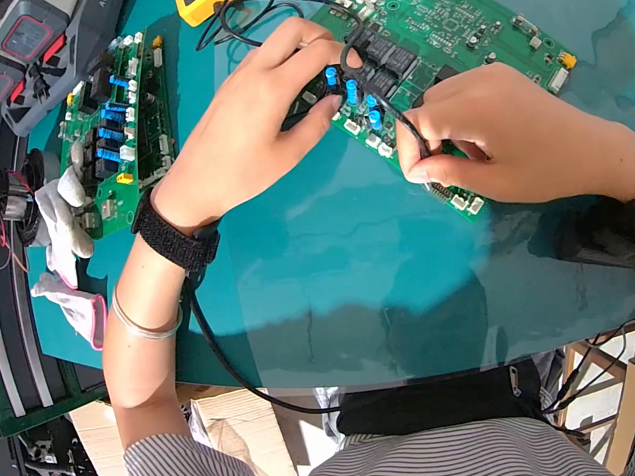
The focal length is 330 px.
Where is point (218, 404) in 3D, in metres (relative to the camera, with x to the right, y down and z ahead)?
(-0.261, 0.416, 0.717)

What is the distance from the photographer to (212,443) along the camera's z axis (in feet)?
2.266

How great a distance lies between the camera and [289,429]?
1062 millimetres

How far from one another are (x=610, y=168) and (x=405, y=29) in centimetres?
18.4

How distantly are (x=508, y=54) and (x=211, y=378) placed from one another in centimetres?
38.8

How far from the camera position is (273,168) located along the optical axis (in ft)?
0.622

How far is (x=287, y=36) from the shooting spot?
16.8cm

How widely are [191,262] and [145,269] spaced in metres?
0.039

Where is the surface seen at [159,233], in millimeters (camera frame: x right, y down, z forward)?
(-96, -1, 179)

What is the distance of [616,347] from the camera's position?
68.5 cm

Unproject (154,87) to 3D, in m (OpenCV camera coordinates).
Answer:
(-0.173, -0.148, 0.277)

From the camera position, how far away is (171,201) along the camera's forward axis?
0.183 m

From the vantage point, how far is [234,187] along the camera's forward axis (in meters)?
0.182

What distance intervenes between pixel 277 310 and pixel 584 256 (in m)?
0.224

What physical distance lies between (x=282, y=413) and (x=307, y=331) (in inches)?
38.77

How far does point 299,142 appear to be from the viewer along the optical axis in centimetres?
19.2

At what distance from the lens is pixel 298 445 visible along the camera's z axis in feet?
3.556
